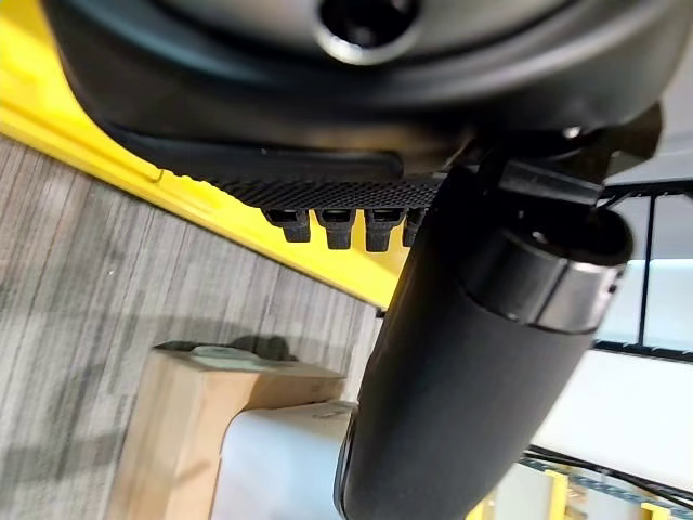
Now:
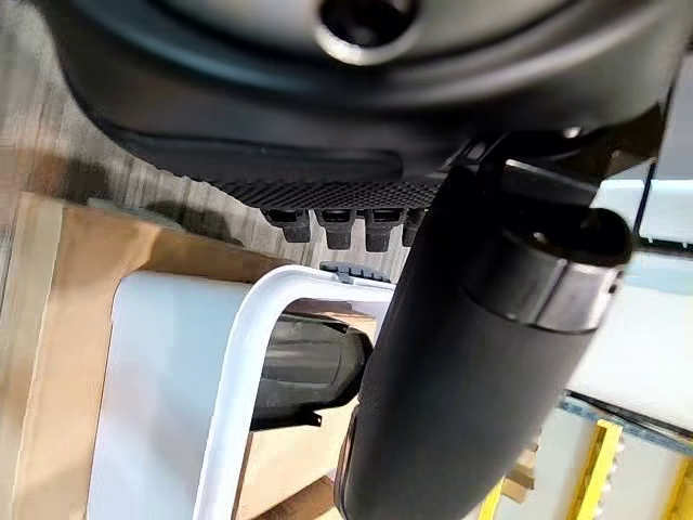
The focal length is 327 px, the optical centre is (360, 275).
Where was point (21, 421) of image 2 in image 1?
out of view
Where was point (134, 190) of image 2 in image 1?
[224, 333]
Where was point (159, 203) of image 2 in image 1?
[241, 338]
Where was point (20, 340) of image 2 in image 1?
[152, 481]
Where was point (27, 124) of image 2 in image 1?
[159, 298]
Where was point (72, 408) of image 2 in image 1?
out of view
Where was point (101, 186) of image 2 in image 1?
[203, 334]
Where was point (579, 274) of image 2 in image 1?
on the gripper
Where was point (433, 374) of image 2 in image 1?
on the gripper
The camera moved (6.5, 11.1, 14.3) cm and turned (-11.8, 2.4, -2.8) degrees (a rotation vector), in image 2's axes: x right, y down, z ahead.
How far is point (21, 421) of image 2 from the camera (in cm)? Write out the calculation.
Match in image 1: out of view, so can't triangulate
Depth by eye ≈ 38.7 cm
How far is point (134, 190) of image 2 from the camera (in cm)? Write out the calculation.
Match in image 1: (224, 333)
Lens distortion: small
With the camera's turn undone = (224, 333) rotated by (11.8, -2.4, 2.8) degrees = (208, 258)
Disparity in x = 208 - 134 = 74 px
Pixels from centre = 208 - 360 = -152 px
Depth = (focal length * move right - pixels from centre * move ahead) / disparity = (327 * 6.5 - (-152) * 14.3) / 74 = (2125.5 - (-2173.6)) / 74 = 4299.1 / 74 = 58.1 cm
